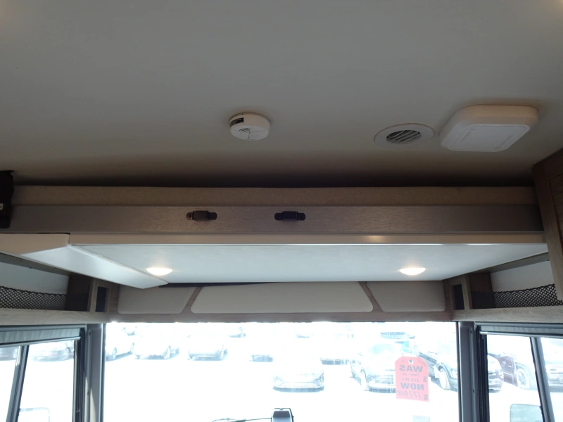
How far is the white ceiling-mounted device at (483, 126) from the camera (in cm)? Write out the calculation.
Edges: (443, 129), (530, 128)
Real size ≈ 23.2 cm
Size in pixels = √((530 − 443)² + (129 − 128)²) = 87 px
Focal length ≈ 390 px
Depth = focal length × real size / size in pixels = 390 × 23.2 / 87 = 104.0 cm
